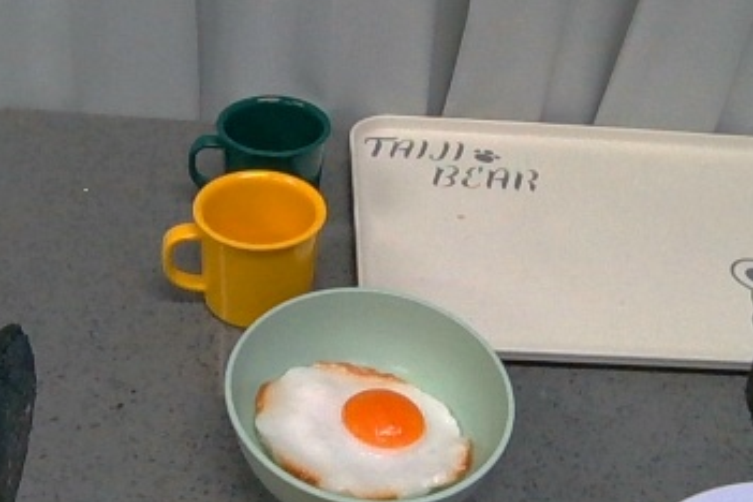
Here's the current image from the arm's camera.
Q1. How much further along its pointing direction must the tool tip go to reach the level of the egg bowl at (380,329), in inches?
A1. Around 11.2 in.

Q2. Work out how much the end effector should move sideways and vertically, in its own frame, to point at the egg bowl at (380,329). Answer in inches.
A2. Right by 1.2 in, then down by 8.8 in.

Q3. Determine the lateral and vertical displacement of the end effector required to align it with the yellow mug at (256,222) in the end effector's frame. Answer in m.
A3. Left by 0.040 m, then down by 0.209 m.

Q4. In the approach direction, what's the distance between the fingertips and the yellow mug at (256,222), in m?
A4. Around 0.374 m.

